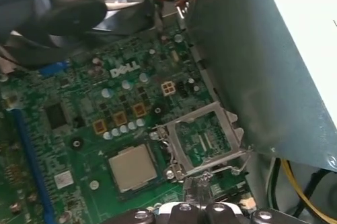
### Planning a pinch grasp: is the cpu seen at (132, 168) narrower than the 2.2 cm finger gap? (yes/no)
No.

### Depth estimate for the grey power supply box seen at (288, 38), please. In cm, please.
Maybe 11.3 cm.

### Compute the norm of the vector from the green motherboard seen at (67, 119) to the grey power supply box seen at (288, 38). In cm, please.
Approximately 19.3 cm.

